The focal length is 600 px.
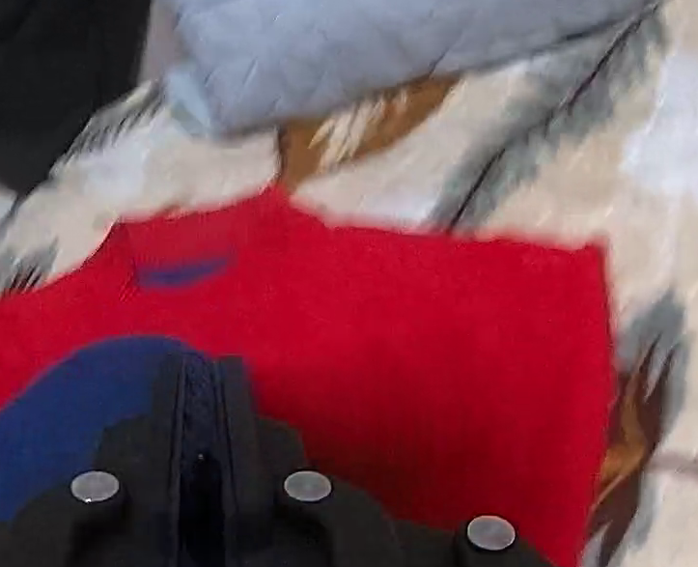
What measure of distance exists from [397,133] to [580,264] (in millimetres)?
159

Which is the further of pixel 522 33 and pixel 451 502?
pixel 522 33

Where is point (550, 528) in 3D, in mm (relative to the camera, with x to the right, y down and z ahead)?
(72, 82, 182)

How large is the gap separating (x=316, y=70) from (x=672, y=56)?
0.705 feet

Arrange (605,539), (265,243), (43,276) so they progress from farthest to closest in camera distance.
(43,276)
(265,243)
(605,539)

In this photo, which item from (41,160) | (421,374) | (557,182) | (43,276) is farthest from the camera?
(41,160)

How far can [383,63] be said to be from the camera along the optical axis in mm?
331

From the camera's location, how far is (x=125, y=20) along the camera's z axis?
0.47 m

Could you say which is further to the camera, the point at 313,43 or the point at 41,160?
the point at 41,160

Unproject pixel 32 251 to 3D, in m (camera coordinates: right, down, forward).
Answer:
(-0.241, -0.021, 0.409)

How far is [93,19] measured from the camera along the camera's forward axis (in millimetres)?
456

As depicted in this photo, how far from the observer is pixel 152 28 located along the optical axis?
48.9 centimetres

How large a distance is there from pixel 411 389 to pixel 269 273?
0.11 m

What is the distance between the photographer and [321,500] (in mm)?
79

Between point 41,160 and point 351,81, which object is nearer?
point 351,81

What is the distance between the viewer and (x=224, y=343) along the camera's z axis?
291 mm

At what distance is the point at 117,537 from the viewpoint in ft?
0.23

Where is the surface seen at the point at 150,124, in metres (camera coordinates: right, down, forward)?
(-0.161, -0.131, 0.456)

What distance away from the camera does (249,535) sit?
74 mm

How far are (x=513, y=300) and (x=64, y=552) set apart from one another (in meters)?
0.21

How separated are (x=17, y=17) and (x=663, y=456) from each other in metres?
0.58

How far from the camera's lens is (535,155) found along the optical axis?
0.30m

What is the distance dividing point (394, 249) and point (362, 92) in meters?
0.12
